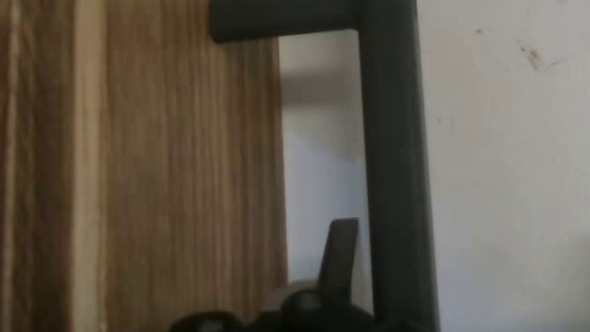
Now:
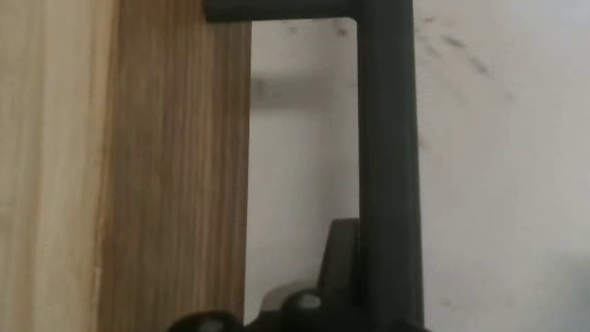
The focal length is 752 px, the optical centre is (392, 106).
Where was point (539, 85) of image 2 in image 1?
out of view
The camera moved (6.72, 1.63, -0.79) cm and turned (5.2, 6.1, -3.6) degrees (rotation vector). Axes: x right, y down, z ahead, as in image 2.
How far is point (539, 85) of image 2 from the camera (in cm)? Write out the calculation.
Same point in image 1: out of view, so can't triangulate
Estimated depth ≈ 25.9 cm
